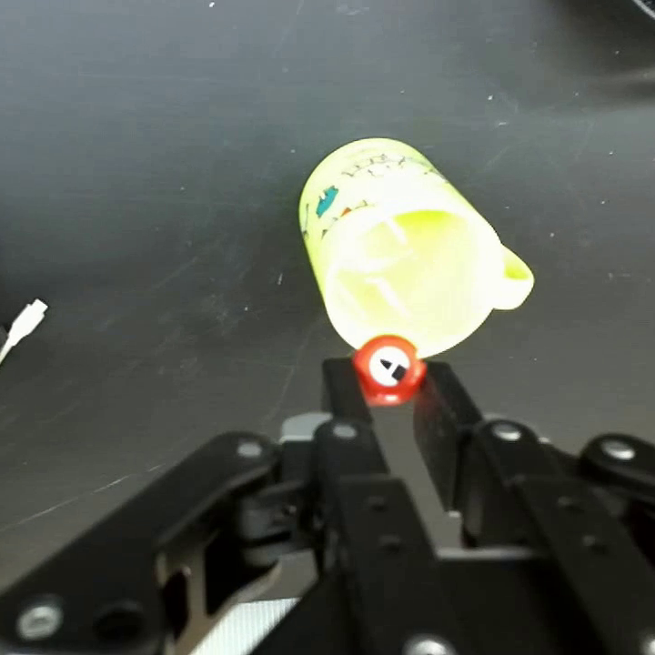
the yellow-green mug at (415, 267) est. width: 8.2cm
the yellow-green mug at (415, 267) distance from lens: 38.1cm
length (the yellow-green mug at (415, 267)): 12.2cm
